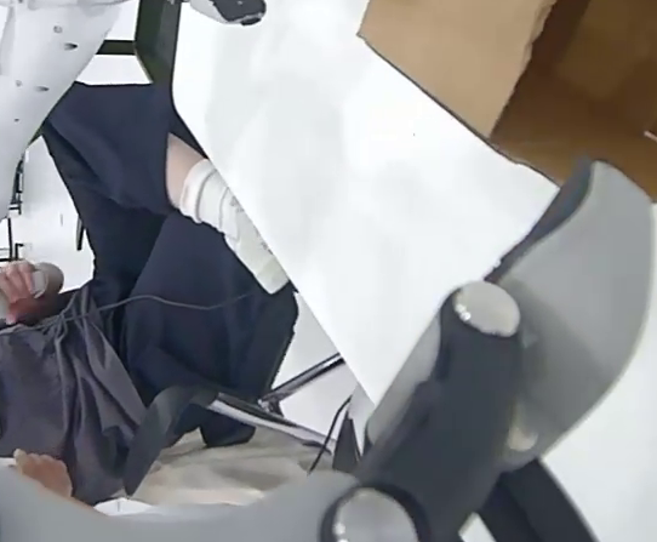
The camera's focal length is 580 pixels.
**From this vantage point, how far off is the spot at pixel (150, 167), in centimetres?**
about 76.5 cm

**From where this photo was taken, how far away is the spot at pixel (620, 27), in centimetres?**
about 23.5 cm

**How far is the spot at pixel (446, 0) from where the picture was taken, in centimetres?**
about 20.0 cm

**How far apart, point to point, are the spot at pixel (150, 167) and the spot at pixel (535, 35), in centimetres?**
about 66.5 cm

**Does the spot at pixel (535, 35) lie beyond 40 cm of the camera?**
no

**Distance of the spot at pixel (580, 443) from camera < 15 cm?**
no

